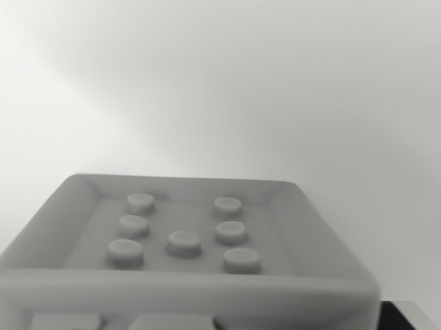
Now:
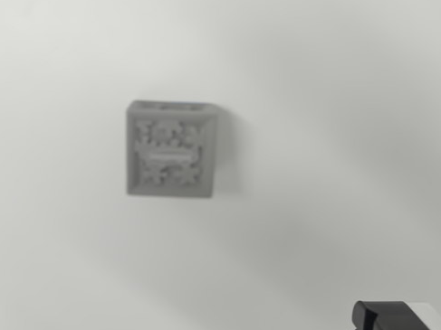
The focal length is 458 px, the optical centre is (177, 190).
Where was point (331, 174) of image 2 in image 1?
out of view
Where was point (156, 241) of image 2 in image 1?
out of view
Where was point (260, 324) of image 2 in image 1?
out of view
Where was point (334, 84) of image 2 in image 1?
out of view
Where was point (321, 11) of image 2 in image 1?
out of view
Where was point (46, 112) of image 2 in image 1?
out of view
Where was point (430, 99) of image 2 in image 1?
out of view
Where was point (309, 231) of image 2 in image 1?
out of view
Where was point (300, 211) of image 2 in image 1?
out of view
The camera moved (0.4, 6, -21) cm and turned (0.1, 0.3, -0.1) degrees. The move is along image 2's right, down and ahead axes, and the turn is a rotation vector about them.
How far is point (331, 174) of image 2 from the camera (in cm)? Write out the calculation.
Match in image 1: out of view, so can't triangulate
Depth ≈ 34.0 cm
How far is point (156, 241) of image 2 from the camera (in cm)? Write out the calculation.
Match in image 1: out of view, so can't triangulate
Depth ≈ 35.6 cm
